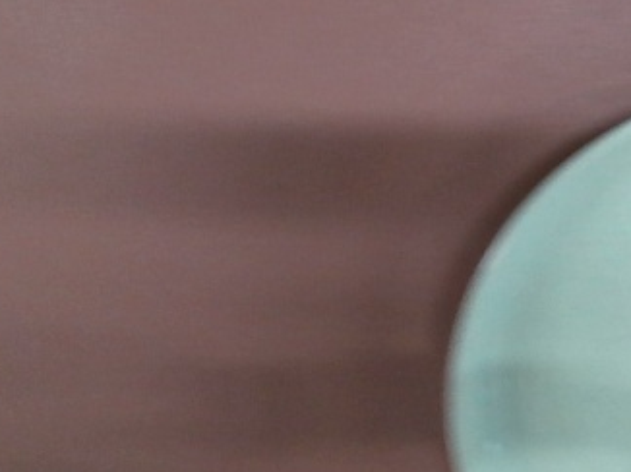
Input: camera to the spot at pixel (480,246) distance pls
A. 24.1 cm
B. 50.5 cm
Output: A. 24.1 cm
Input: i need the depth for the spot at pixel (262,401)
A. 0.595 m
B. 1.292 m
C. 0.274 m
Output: C. 0.274 m
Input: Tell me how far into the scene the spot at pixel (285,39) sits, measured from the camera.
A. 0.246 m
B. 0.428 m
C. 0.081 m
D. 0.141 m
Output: A. 0.246 m
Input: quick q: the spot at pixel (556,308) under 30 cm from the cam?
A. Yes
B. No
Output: A. Yes
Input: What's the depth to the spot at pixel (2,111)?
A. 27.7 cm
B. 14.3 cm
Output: A. 27.7 cm
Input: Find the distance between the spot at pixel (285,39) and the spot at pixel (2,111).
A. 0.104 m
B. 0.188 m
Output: A. 0.104 m
